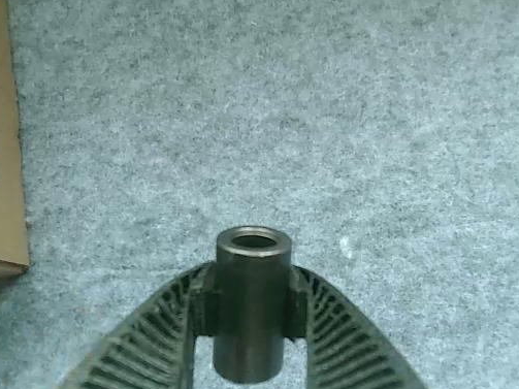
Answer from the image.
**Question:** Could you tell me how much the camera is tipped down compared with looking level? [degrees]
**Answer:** 73

